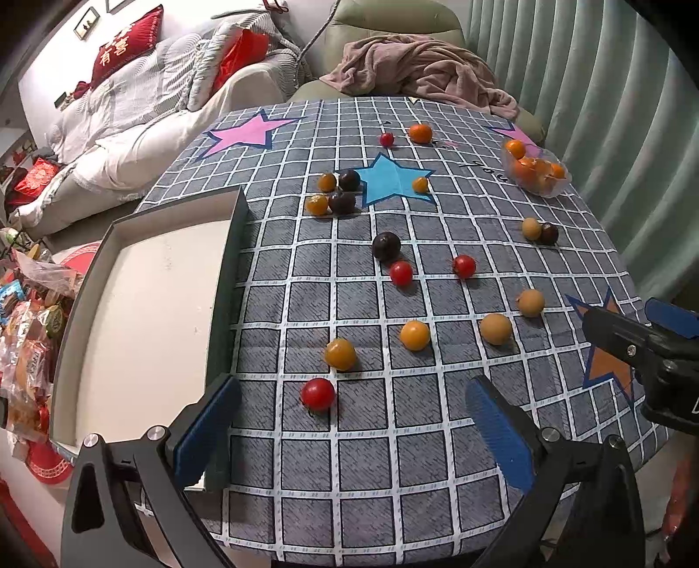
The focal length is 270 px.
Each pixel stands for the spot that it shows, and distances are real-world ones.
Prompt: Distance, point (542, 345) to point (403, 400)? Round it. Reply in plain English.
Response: Approximately 14 cm.

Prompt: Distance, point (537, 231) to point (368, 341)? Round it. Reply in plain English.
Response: Approximately 23 cm.

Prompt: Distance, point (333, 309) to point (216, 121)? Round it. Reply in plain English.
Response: Approximately 59 cm.

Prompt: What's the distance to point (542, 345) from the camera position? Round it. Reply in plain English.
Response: Estimated at 19 cm.

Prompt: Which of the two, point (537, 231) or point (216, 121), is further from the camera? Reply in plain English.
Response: Farther: point (216, 121)

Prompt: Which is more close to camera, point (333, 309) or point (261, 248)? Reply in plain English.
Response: Point (333, 309) is closer.

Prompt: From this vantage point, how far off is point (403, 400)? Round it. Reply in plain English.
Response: 18 cm.

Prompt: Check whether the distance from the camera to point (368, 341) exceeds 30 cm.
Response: No

